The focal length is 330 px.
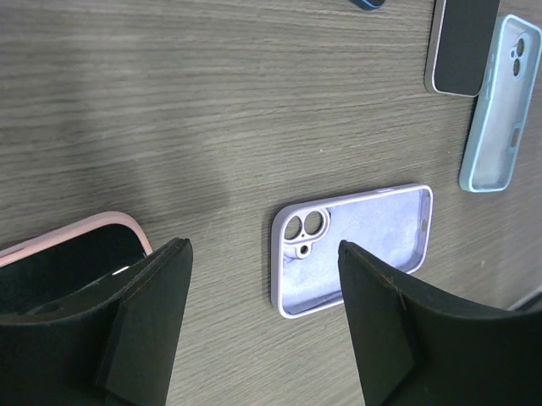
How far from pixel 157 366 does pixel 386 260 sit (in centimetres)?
21.3

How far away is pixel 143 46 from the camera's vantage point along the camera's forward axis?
0.478 ft

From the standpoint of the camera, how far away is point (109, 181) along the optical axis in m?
0.15

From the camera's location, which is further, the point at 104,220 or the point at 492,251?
the point at 492,251

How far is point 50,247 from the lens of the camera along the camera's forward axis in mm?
133

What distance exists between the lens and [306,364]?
25.2 cm

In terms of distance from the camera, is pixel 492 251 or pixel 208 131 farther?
pixel 492 251

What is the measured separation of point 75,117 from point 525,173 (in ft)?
1.46

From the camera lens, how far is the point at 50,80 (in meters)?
0.13

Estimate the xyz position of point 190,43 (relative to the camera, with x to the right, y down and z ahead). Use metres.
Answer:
(-0.038, -0.076, 0.156)

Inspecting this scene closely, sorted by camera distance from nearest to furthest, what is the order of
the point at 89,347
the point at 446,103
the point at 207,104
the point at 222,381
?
1. the point at 89,347
2. the point at 207,104
3. the point at 222,381
4. the point at 446,103

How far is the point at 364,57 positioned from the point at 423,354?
195 millimetres

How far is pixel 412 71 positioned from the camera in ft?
0.79

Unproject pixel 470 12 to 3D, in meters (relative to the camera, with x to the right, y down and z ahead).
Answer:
(0.150, -0.145, 0.248)

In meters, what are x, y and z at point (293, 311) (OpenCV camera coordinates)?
(0.014, 0.071, 0.221)

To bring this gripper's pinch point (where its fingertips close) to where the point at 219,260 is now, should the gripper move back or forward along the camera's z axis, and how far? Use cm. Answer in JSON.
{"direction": "forward", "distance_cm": 4.1}

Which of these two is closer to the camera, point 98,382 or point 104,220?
point 98,382

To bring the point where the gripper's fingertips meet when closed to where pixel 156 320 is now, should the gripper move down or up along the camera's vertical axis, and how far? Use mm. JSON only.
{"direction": "down", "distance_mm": 18}

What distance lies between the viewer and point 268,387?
23.6 centimetres

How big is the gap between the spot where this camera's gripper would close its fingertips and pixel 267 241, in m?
0.06

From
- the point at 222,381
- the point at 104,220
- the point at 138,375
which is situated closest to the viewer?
the point at 138,375

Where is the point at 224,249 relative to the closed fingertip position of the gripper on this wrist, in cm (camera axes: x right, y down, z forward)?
(-2.4, 0.8, 4.2)

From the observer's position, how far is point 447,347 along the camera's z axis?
60 mm

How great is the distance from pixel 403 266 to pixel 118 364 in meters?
0.25

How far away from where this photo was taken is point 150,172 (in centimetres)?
16.0

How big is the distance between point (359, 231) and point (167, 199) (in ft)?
0.47

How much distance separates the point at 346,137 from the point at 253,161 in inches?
2.82
